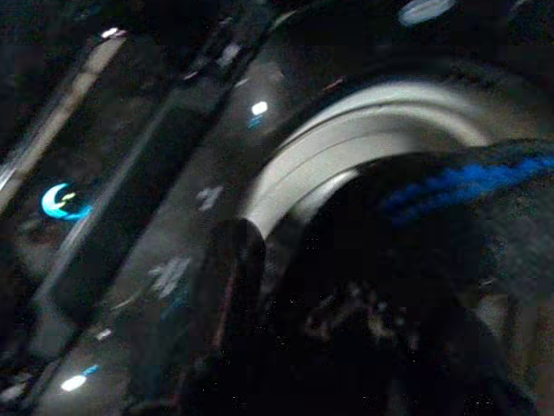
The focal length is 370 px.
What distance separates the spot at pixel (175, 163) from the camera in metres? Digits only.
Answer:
0.395
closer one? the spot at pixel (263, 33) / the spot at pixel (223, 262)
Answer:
spot at pixel (223, 262)
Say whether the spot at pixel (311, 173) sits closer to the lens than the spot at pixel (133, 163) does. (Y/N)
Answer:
N.
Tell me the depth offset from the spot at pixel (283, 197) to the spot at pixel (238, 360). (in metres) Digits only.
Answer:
-0.421
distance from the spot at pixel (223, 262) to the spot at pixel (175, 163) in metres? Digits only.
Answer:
0.337
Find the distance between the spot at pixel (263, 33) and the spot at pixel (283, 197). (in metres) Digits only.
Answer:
0.200
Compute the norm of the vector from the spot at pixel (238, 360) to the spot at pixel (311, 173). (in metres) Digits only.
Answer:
0.427
